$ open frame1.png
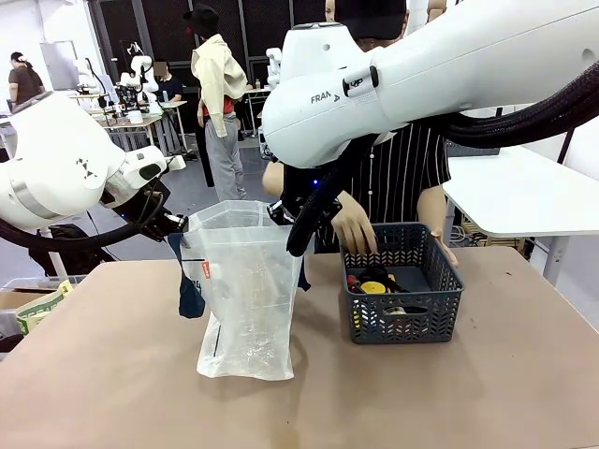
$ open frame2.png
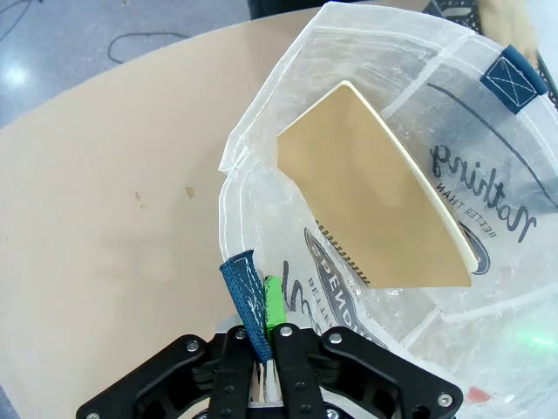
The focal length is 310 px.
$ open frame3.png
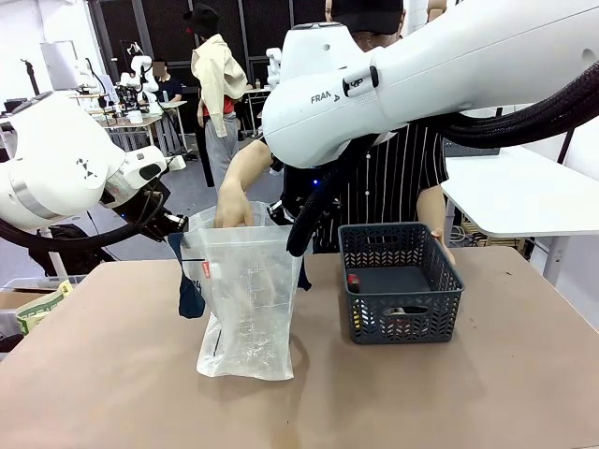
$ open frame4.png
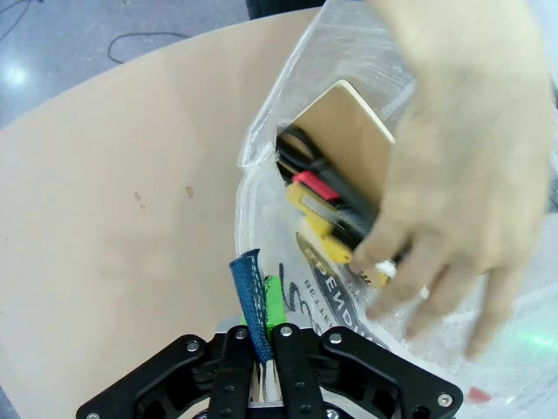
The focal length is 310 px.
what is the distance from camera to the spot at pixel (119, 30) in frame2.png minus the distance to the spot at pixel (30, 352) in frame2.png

92.3 cm.

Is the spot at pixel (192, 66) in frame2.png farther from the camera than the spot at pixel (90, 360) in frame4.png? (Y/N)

Y.

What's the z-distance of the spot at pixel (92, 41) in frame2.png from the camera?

116.5 cm.

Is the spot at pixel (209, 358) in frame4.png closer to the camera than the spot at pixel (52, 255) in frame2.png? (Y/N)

Y.

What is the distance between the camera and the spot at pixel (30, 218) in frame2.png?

29.0 cm.

